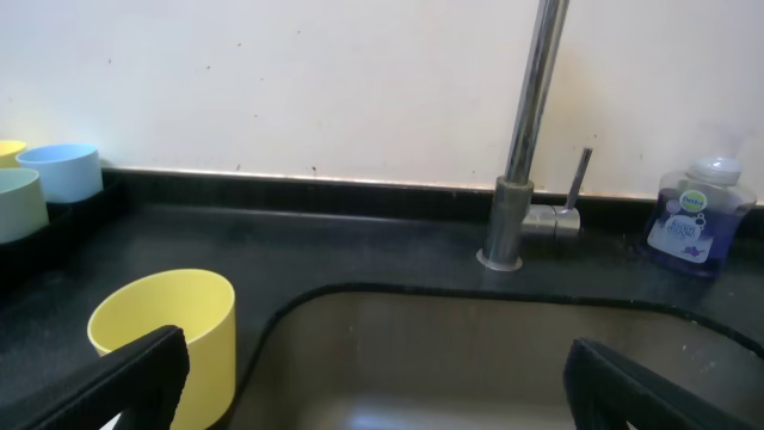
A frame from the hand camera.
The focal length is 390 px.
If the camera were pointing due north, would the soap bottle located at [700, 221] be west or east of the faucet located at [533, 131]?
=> east
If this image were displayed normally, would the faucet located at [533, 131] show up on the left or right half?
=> right
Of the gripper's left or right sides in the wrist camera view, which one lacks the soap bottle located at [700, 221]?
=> left
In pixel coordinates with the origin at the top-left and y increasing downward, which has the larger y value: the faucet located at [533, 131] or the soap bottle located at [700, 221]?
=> the soap bottle
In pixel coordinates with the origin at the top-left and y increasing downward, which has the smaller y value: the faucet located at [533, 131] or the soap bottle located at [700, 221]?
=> the faucet
